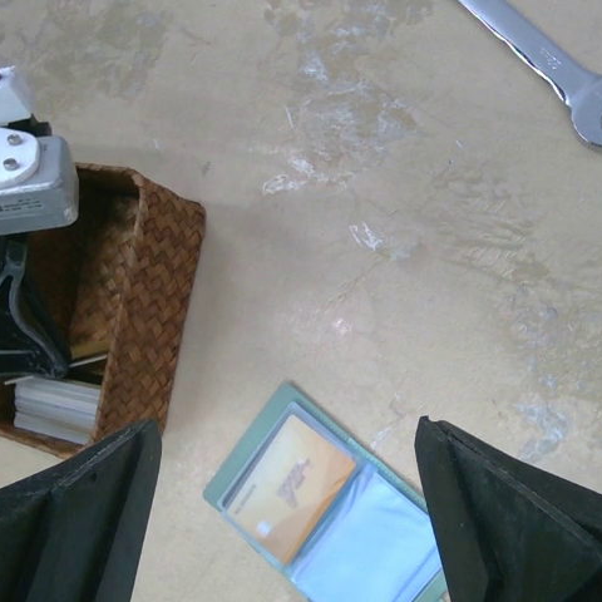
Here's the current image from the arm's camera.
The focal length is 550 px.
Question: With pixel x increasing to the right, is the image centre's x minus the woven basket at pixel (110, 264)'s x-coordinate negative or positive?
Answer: Positive

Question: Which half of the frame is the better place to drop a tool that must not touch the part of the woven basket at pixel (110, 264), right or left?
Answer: Right

